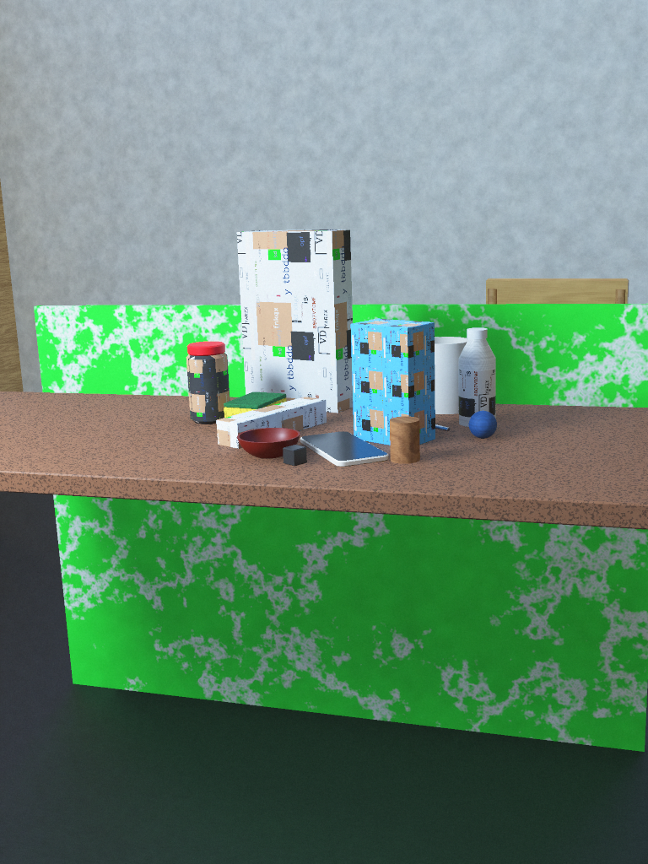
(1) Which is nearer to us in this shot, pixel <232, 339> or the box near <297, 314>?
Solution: box near <297, 314>
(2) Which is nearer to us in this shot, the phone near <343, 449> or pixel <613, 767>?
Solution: phone near <343, 449>
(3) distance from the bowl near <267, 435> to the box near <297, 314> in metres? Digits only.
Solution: 0.29
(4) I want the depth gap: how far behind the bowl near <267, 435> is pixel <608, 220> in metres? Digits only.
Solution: 2.73
